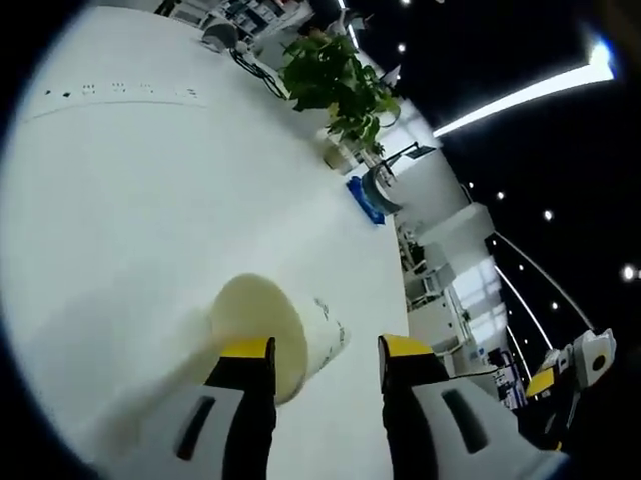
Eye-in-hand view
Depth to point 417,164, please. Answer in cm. 458 cm.
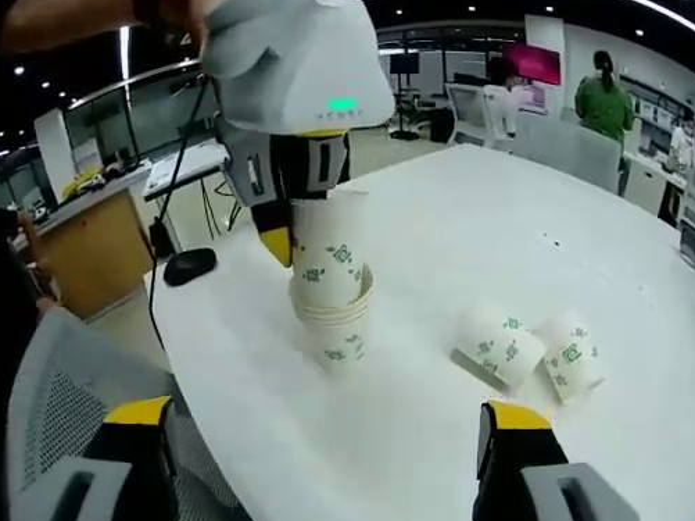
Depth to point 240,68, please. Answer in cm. 8 cm.
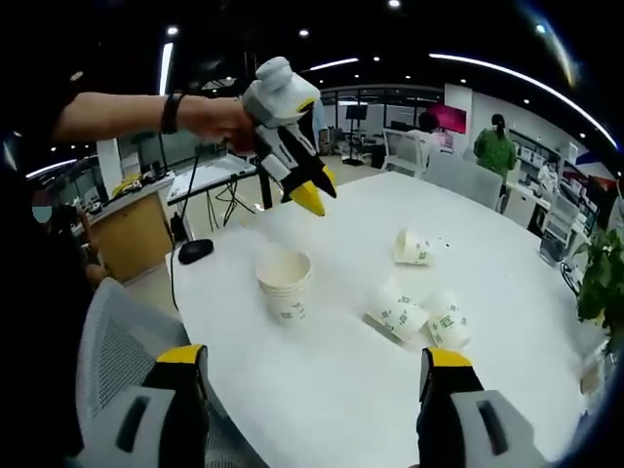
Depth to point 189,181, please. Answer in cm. 53 cm.
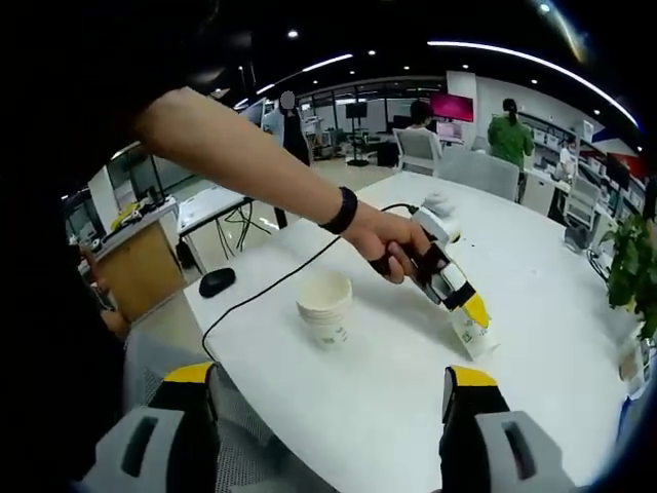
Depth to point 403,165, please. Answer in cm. 177 cm.
